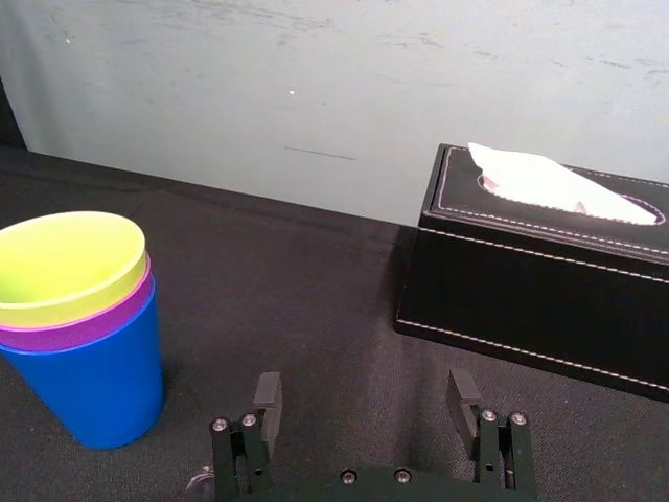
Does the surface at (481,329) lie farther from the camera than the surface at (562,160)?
No
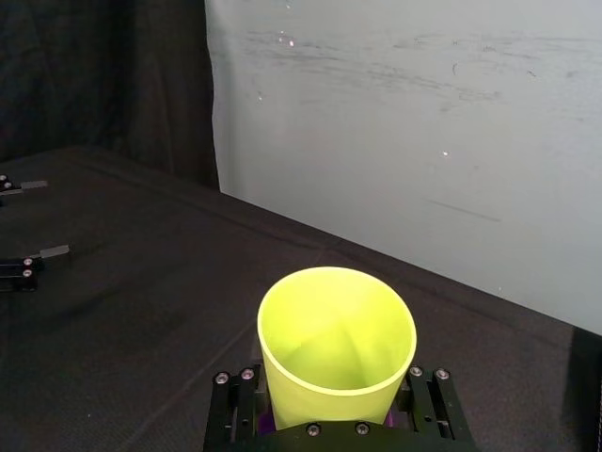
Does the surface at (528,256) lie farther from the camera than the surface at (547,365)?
Yes
